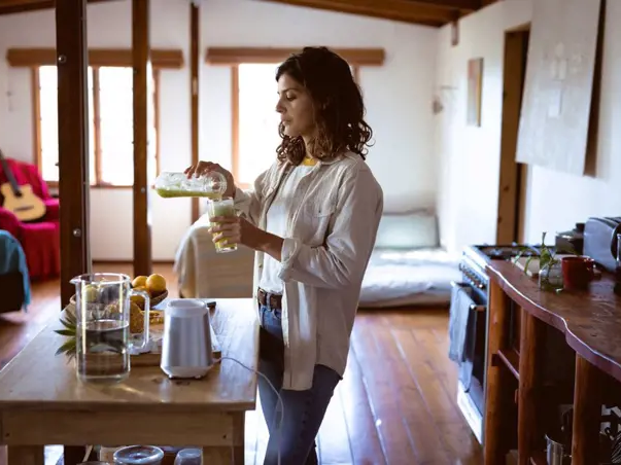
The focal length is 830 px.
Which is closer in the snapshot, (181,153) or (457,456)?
(457,456)

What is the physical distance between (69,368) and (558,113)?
3.00m

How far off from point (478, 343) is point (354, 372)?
1224 mm

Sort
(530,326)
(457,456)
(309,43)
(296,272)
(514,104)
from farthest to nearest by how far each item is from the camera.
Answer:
1. (309,43)
2. (514,104)
3. (457,456)
4. (530,326)
5. (296,272)

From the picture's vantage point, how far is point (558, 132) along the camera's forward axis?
4.12 m

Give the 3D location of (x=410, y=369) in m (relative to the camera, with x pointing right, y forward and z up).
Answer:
(0.57, 4.73, -0.78)

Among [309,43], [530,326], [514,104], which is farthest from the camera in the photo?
[309,43]

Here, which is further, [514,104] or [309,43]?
[309,43]

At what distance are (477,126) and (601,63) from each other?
96.8 inches

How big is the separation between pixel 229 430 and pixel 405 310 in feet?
15.0

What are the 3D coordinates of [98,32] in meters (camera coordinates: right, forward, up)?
(-2.04, 7.97, 1.93)

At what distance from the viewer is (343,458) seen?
349cm

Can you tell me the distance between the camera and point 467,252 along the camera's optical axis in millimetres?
3785

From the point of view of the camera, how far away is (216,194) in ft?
6.98

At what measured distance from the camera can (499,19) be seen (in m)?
5.55

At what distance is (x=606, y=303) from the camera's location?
8.22 feet

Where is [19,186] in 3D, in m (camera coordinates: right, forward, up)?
(-2.66, 7.55, 0.42)

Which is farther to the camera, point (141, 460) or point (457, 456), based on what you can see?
point (457, 456)

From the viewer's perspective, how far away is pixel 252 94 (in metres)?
8.19

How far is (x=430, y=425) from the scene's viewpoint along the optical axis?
12.7ft

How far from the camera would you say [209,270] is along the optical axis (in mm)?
5571

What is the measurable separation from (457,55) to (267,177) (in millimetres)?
4994

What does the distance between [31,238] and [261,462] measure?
4.40 meters
